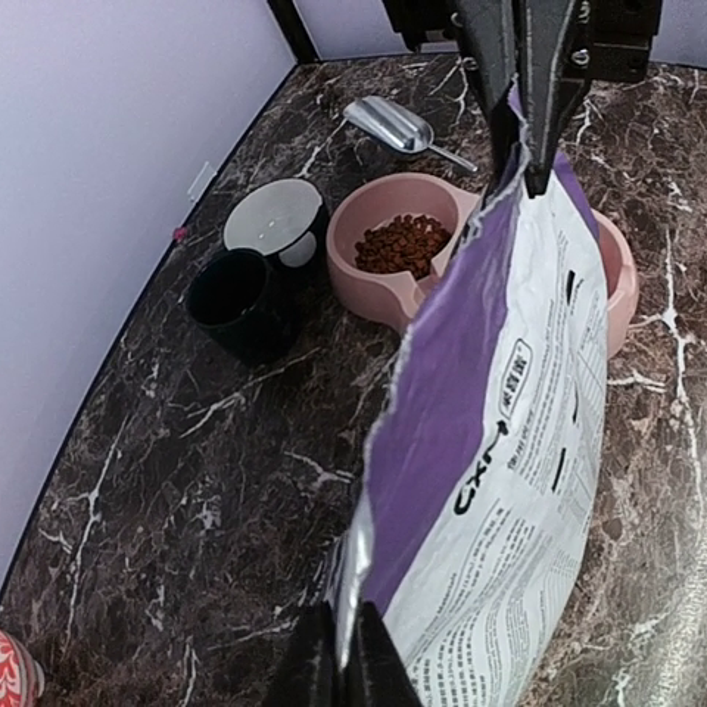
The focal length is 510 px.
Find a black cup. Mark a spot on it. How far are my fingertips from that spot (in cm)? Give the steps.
Where the fingertips would meet: at (340, 624), depth ≈ 9.2 cm
Black cup: at (240, 279), depth ≈ 48.9 cm
Forward = object depth - fingertip depth = 48.9 - 9.2 = 39.7 cm
Right of the fingertips ≈ -8.9 cm
Down from the fingertips ≈ -13.0 cm
Straight-line distance = √(forward² + right² + down²) = √(39.7² + (-8.9)² + (-13.0)²) = 42.7 cm
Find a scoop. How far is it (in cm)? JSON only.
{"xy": [391, 124], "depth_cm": 54.0}
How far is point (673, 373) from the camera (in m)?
0.347
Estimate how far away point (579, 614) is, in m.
0.298
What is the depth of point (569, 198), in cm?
18.9
